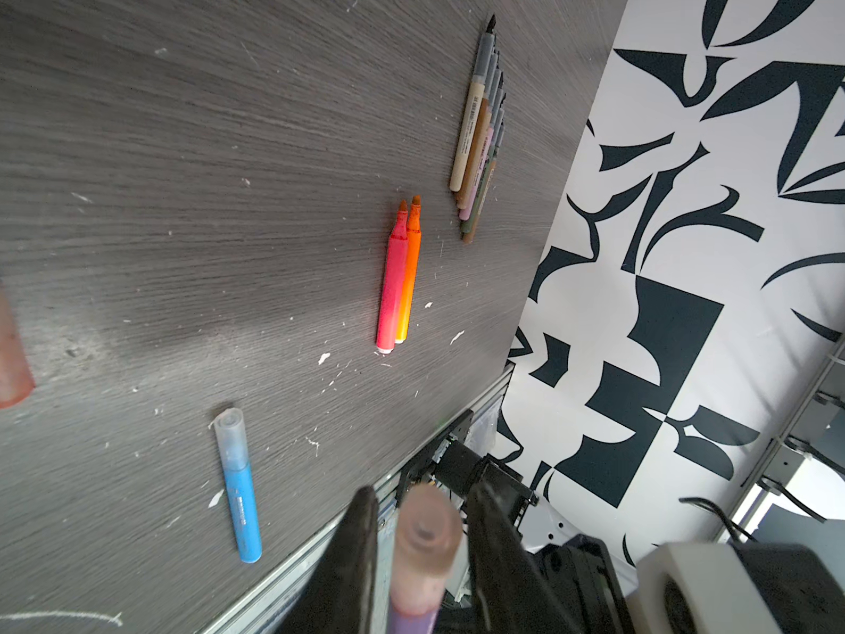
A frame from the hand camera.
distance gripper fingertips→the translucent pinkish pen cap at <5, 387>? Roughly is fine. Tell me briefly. 14 cm away.
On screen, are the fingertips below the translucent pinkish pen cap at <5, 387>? Yes.
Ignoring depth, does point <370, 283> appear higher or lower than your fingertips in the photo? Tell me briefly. Point <370, 283> is higher in the photo.
